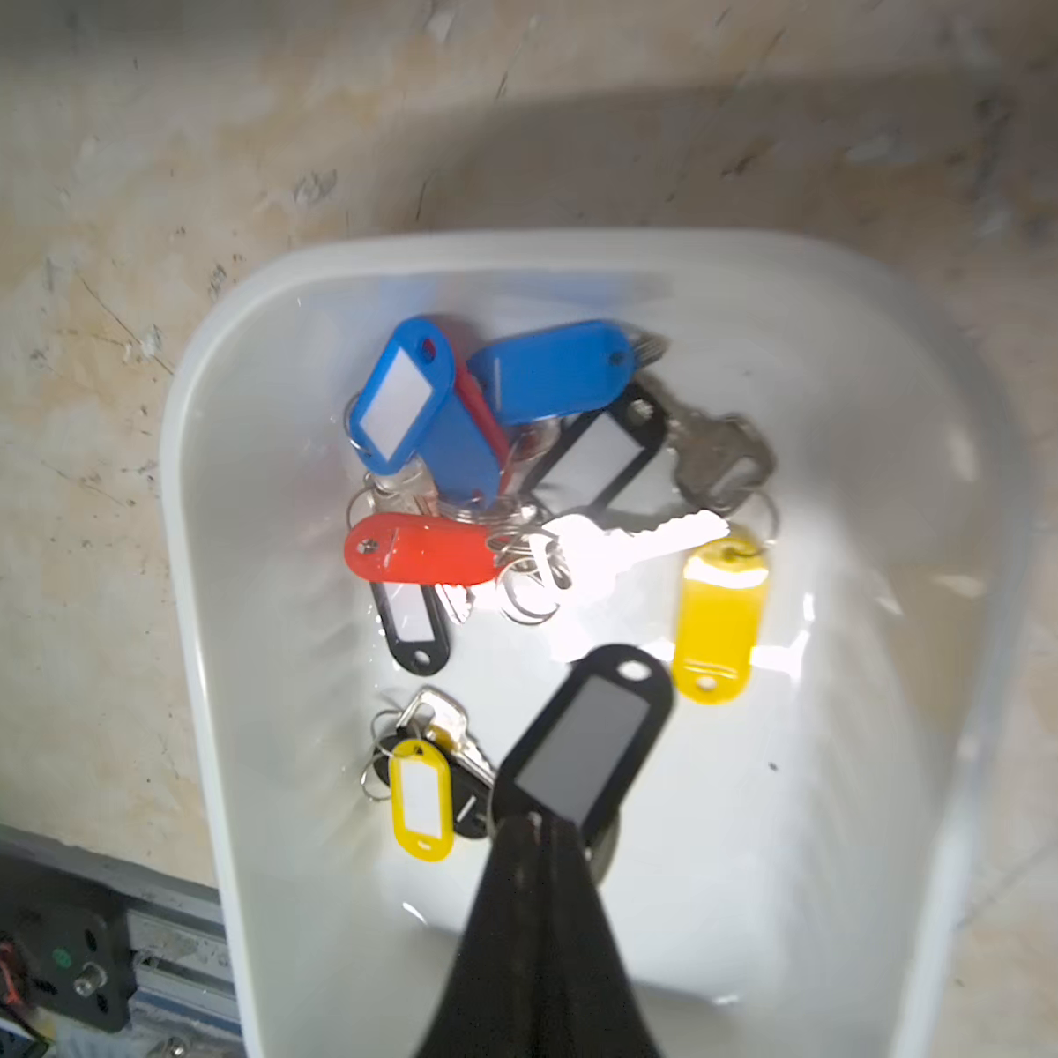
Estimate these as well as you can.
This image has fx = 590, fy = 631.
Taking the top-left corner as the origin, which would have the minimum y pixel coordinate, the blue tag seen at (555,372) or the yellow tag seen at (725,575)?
The blue tag
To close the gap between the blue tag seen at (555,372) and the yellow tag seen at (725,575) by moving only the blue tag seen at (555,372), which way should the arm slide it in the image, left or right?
Right
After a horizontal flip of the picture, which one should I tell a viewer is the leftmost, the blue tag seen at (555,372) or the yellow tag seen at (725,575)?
The yellow tag
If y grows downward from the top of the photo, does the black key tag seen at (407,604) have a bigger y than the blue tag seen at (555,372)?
Yes
